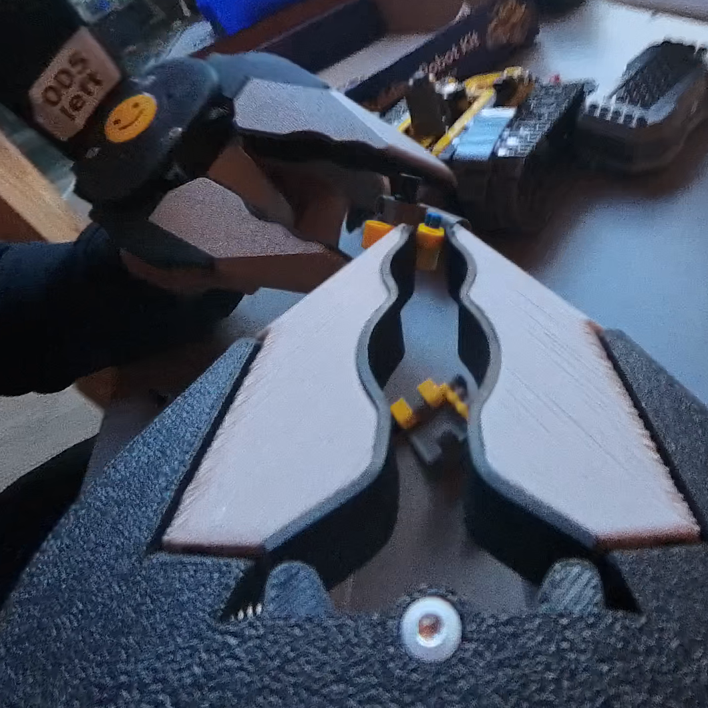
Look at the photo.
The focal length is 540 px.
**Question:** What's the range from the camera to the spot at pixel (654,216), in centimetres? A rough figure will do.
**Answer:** From the lens, the spot at pixel (654,216) is about 27 cm away.

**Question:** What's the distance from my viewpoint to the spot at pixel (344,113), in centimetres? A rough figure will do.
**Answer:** The spot at pixel (344,113) appears at a camera distance of 19 cm.

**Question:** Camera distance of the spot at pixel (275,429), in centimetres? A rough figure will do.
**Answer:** The distance between the camera and the spot at pixel (275,429) comes out to 8 cm.

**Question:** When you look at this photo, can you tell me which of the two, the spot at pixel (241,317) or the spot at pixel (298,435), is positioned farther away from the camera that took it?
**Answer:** Comparing the spot at pixel (298,435) and the spot at pixel (241,317), the more distant object is the spot at pixel (241,317).

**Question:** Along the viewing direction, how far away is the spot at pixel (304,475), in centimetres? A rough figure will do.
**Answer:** The camera is separated from the spot at pixel (304,475) by 8 cm.

